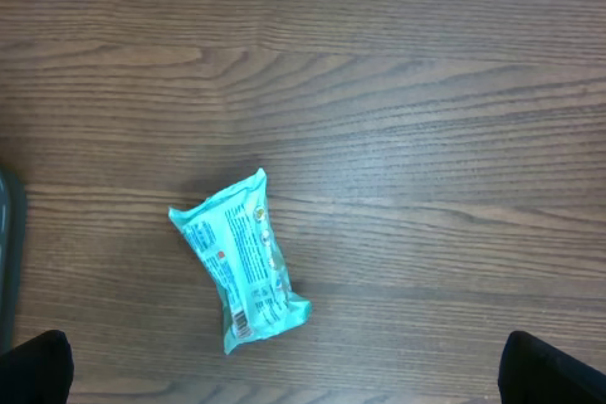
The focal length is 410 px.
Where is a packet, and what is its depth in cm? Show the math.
Location: (224, 228)
Edges: (216, 193), (275, 335)
Size in the image = sqrt((275 - 216)^2 + (335 - 193)^2) = 154 px
True size ≈ 11.9 cm
Distance from the camera = focal length * true size / size in the image = 410 * 11.9 / 154 = 31.7 cm
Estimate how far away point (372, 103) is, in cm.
34.3
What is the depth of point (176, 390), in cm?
34.6
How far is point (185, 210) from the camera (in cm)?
34.6
